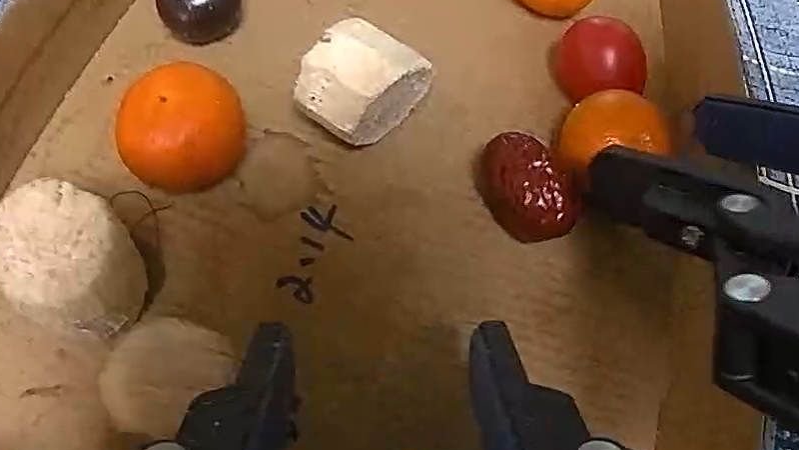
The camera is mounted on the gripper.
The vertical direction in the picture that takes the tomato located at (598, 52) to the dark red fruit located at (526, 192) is down.
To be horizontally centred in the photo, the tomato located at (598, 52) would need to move left.
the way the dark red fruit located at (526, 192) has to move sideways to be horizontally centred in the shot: left.
